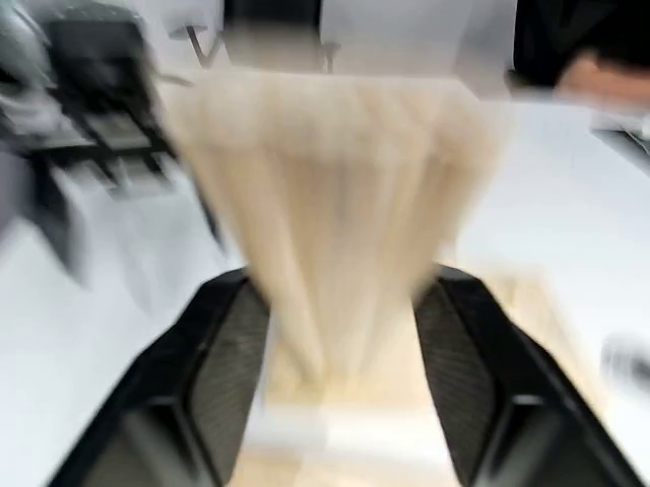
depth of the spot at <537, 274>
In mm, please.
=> 321 mm
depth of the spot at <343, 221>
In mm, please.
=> 61 mm
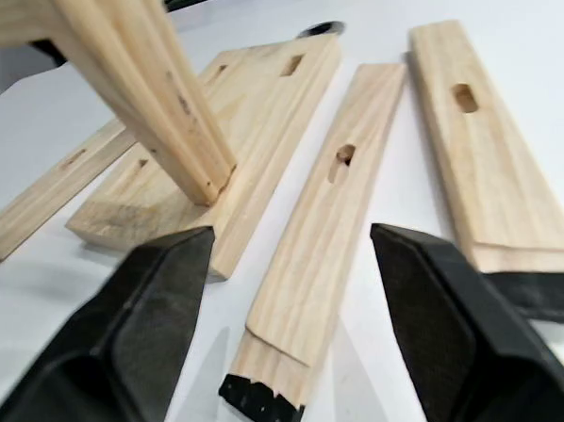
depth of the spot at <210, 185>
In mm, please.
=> 168 mm
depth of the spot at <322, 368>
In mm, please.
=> 119 mm
